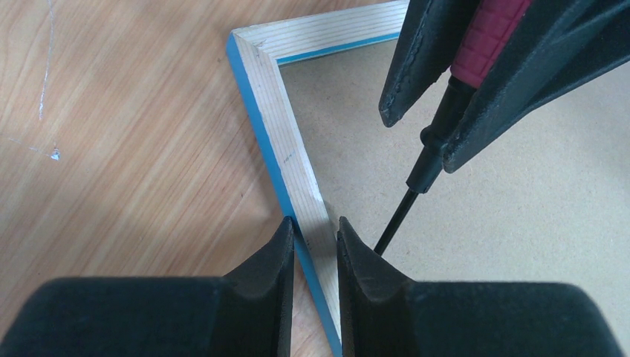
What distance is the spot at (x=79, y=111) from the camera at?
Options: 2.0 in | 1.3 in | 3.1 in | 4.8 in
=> 4.8 in
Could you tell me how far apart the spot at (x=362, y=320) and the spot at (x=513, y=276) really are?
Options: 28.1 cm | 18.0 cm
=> 18.0 cm
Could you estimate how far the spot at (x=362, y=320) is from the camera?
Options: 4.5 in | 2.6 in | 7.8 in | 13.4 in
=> 2.6 in
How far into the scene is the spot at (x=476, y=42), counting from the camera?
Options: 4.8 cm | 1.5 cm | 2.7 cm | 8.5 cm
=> 8.5 cm
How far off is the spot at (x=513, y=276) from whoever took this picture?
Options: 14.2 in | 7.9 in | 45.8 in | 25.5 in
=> 7.9 in
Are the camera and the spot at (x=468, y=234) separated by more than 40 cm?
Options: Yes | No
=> No
